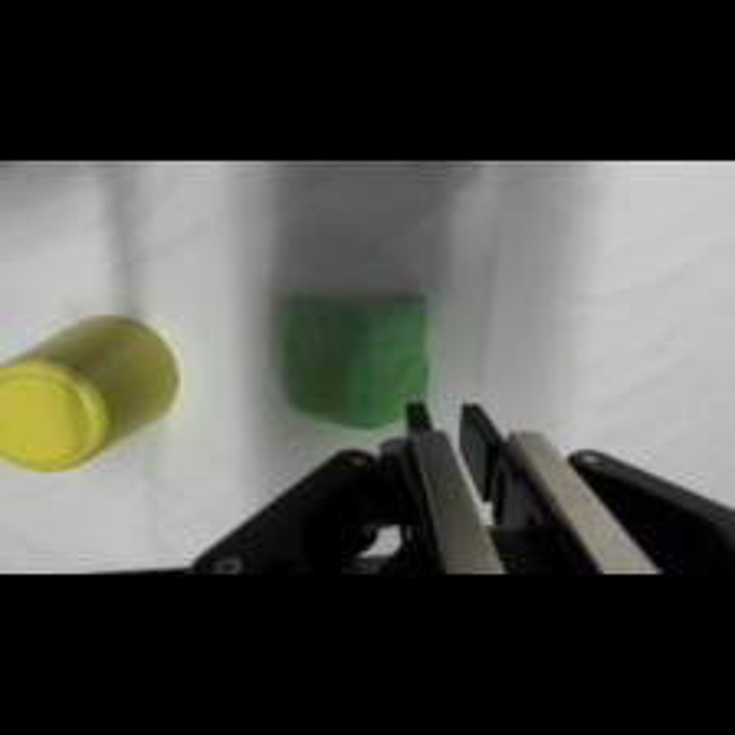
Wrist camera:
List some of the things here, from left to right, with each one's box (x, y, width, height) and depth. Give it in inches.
1. yellow plastic cup: [0, 318, 180, 154]; 7.7 in
2. green cloth block: [282, 295, 145, 135]; 9.6 in

